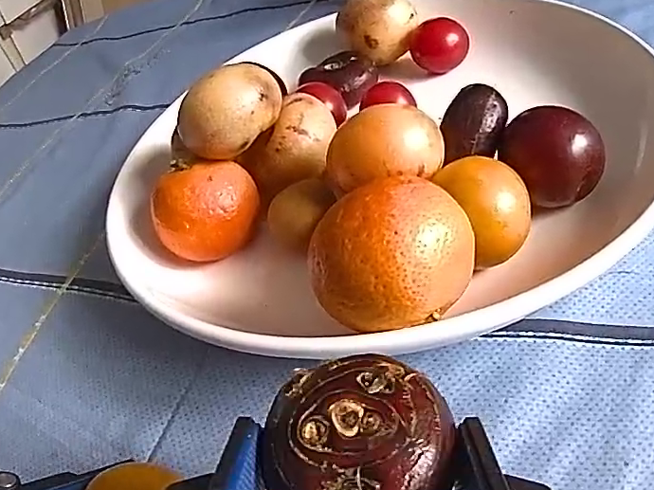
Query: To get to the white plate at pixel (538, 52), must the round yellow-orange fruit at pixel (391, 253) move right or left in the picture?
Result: Right.
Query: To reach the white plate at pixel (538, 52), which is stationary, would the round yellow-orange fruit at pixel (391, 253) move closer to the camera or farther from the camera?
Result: Farther.
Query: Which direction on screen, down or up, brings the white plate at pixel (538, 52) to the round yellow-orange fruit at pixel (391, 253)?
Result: Down.
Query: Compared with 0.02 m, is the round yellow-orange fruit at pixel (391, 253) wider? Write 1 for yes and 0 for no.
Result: 1
